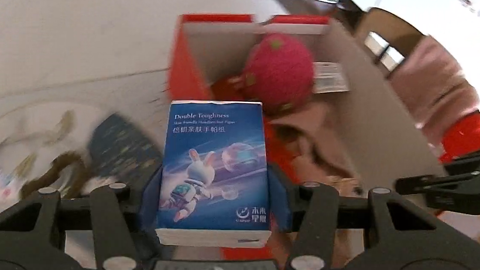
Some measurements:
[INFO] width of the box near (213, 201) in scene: 44 millimeters
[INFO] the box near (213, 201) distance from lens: 123 millimeters
